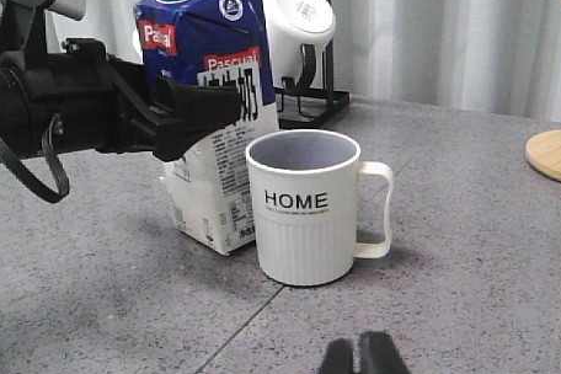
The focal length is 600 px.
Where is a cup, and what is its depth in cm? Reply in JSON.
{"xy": [297, 190], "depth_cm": 40.7}
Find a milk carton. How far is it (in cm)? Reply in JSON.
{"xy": [201, 26], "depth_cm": 39.8}
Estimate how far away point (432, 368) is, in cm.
37.7
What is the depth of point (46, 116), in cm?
36.4
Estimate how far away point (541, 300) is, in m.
0.44
